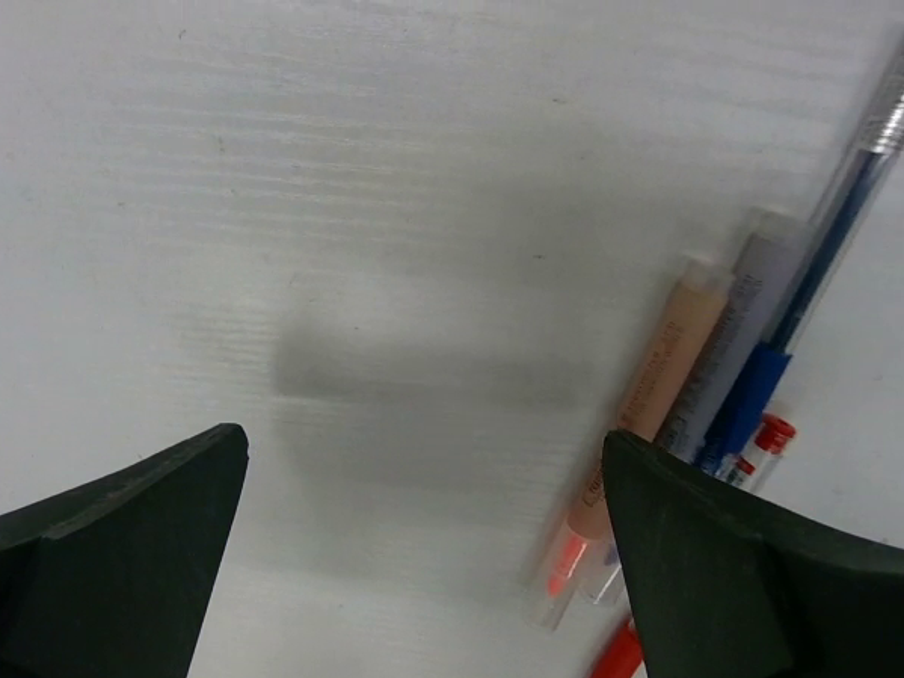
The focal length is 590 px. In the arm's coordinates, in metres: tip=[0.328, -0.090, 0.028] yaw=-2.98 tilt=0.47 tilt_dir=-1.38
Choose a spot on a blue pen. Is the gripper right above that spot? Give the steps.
Blue pen: at (898, 101)
Spot straight below the gripper: (423, 415)
Offset right in the image ≈ 0.100 m
Offset up in the image ≈ 0.078 m
Image right, in the arm's axes = (cos(yaw), sin(yaw)) = (cos(-2.98), sin(-2.98)) = (-0.987, -0.161)
Image up, in the arm's axes = (-sin(yaw), cos(yaw)) = (0.161, -0.987)
Move = offset right * image right + offset up * image up = 0.100 * (-0.987, -0.161) + 0.078 * (0.161, -0.987) = (-0.086, -0.093) m
New position = tip + move = (0.328, -0.090) + (-0.086, -0.093) = (0.242, -0.183) m
Distance to move = sqrt((-0.086)^2 + (-0.093)^2) = 0.127 m
Lined up (within 0.02 m)? 0.127 >= 0.02, so no
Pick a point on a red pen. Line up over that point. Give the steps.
Red pen: at (621, 660)
Spot straight below the gripper: (423, 415)
Offset right in the image ≈ 0.064 m
Offset up in the image ≈ -0.087 m
Image right, in the arm's axes = (cos(yaw), sin(yaw)) = (cos(-2.98), sin(-2.98)) = (-0.987, -0.161)
Image up, in the arm's axes = (-sin(yaw), cos(yaw)) = (0.161, -0.987)
Move = offset right * image right + offset up * image up = 0.064 * (-0.987, -0.161) + (-0.087) * (0.161, -0.987) = (-0.077, 0.076) m
New position = tip + move = (0.328, -0.090) + (-0.077, 0.076) = (0.251, -0.014) m
Distance to move = sqrt((-0.077)^2 + 0.076^2) = 0.108 m
Already lined up (within 0.02 m)? 0.108 >= 0.02, so no
